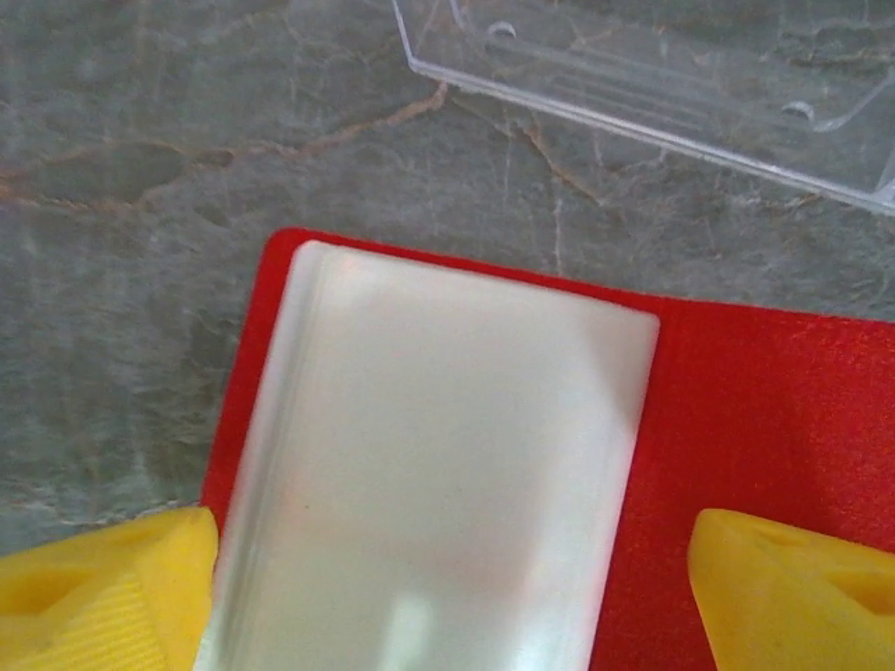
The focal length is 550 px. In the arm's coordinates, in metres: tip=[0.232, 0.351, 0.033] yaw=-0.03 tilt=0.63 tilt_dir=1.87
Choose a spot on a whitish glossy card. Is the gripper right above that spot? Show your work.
Whitish glossy card: at (448, 462)
Spot straight below the gripper: (459, 532)
Error right in the picture ≈ -0.001 m
Error up in the picture ≈ 0.013 m
Picture right, in the arm's axes = (cos(yaw), sin(yaw)) = (cos(-0.03), sin(-0.03)) = (1.000, -0.030)
Picture up, in the arm's axes = (-sin(yaw), cos(yaw)) = (0.030, 1.000)
Move = error right × picture right + error up × picture up = -0.001 × (1.000, -0.030) + 0.013 × (0.030, 1.000) = (-0.001, 0.013) m
New position = tip + move = (0.232, 0.351) + (-0.001, 0.013) = (0.231, 0.364) m
Length of the move = √((-0.001)² + 0.013²) = 0.013 m
Lined up (within 0.02 m)? 0.013 < 0.02, so yes
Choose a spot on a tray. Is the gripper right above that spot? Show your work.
Tray: at (657, 70)
Spot straight below the gripper: (459, 532)
Error right in the picture ≈ 0.039 m
Error up in the picture ≈ 0.091 m
Picture right, in the arm's axes = (cos(yaw), sin(yaw)) = (cos(-0.03), sin(-0.03)) = (1.000, -0.030)
Picture up, in the arm's axes = (-sin(yaw), cos(yaw)) = (0.030, 1.000)
Move = error right × picture right + error up × picture up = 0.039 × (1.000, -0.030) + 0.091 × (0.030, 1.000) = (0.042, 0.090) m
New position = tip + move = (0.232, 0.351) + (0.042, 0.090) = (0.274, 0.441) m
Length of the move = √(0.042² + 0.090²) = 0.099 m
Lined up (within 0.02 m)? 0.099 ≥ 0.02, so no
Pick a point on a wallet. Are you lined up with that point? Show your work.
Wallet: at (755, 406)
Spot straight below the gripper: (459, 532)
Error right in the picture ≈ 0.052 m
Error up in the picture ≈ 0.023 m
Picture right, in the arm's axes = (cos(yaw), sin(yaw)) = (cos(-0.03), sin(-0.03)) = (1.000, -0.030)
Picture up, in the arm's axes = (-sin(yaw), cos(yaw)) = (0.030, 1.000)
Move = error right × picture right + error up × picture up = 0.052 × (1.000, -0.030) + 0.023 × (0.030, 1.000) = (0.053, 0.021) m
New position = tip + move = (0.232, 0.351) + (0.053, 0.021) = (0.285, 0.372) m
Length of the move = √(0.053² + 0.021²) = 0.057 m
Lined up (within 0.02 m)? 0.057 ≥ 0.02, so no
